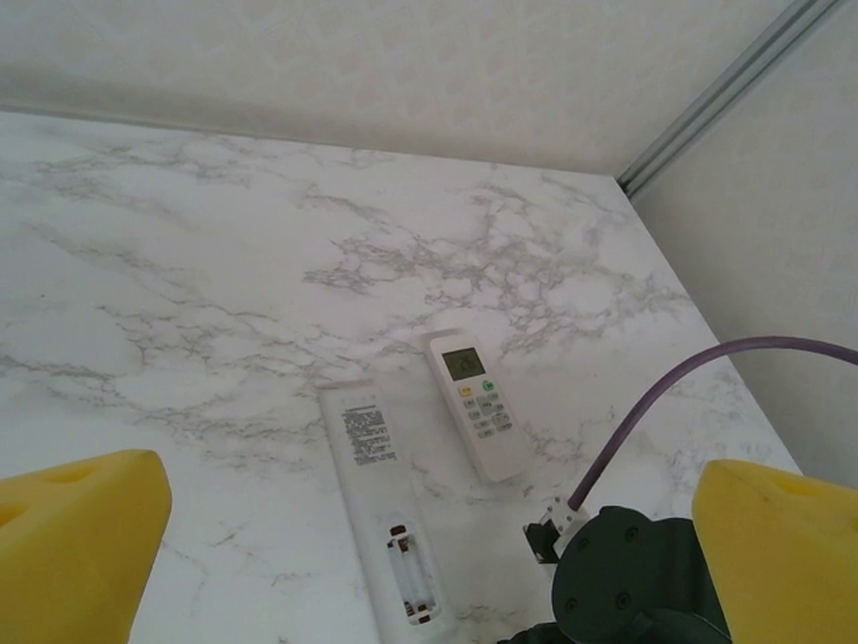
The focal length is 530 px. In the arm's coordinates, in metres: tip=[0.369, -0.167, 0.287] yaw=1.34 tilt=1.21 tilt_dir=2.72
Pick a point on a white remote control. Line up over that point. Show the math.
White remote control: at (358, 443)
Going straight down, the gripper lands at: (213, 632)
Gap right in the picture ≈ 0.067 m
Gap up in the picture ≈ 0.120 m
Picture right, in the arm's axes = (cos(yaw), sin(yaw)) = (cos(1.34), sin(1.34)) = (0.229, 0.973)
Picture up, in the arm's axes = (-sin(yaw), cos(yaw)) = (-0.973, 0.229)
Move = gap right · picture right + gap up · picture up = 0.067 · (0.229, 0.973) + 0.120 · (-0.973, 0.229) = (-0.101, 0.093) m
New position = tip + move = (0.369, -0.167) + (-0.101, 0.093) = (0.268, -0.074) m
Distance to move = √((-0.101)² + 0.093²) = 0.137 m
Lined up already (within 0.02 m)? 0.137 ≥ 0.02, so no
